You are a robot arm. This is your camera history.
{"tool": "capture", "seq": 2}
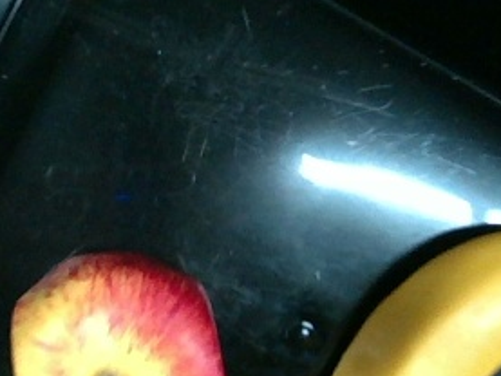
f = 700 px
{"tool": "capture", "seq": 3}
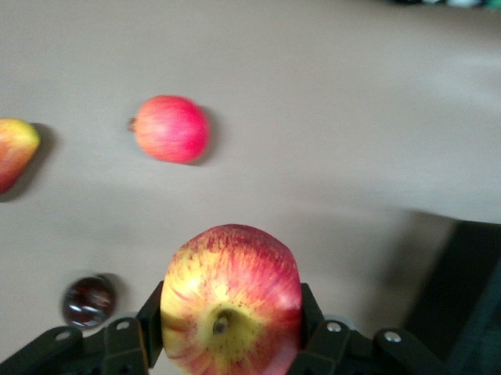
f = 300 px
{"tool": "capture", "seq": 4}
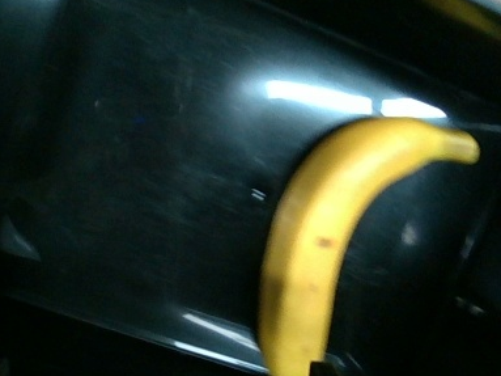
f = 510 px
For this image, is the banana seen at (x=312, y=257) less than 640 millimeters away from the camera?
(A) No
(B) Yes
(B) Yes
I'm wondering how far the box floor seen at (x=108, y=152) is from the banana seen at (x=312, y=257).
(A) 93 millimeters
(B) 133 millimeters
(B) 133 millimeters
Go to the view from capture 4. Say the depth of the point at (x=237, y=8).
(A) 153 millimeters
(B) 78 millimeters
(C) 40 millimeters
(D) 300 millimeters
(D) 300 millimeters
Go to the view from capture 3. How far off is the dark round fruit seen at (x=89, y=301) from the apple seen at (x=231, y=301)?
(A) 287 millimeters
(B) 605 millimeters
(A) 287 millimeters
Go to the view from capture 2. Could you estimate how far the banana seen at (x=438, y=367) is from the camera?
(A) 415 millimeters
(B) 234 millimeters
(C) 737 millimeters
(B) 234 millimeters
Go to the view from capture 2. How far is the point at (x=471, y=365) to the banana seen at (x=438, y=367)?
11 millimeters
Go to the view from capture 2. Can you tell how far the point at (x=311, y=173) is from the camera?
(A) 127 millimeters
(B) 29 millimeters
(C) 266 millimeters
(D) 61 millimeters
(C) 266 millimeters
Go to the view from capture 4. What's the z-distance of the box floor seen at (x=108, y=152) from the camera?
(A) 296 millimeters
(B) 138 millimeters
(A) 296 millimeters
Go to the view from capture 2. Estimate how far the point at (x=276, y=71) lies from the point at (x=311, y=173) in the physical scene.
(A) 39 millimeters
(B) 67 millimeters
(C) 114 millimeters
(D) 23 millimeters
(A) 39 millimeters
